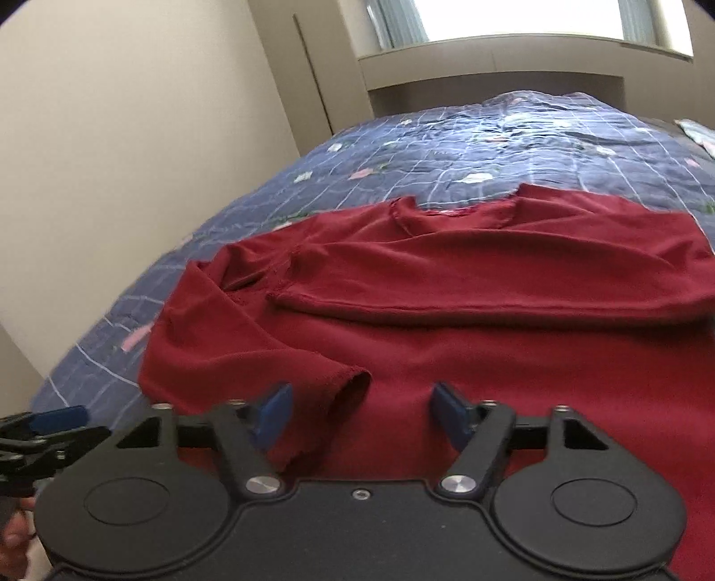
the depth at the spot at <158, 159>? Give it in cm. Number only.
110.0
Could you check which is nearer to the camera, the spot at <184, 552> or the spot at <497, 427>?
spot at <184, 552>
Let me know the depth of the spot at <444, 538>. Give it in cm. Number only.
4.3
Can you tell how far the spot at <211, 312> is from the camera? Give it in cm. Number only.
27.1
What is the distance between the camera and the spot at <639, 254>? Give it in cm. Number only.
17.1
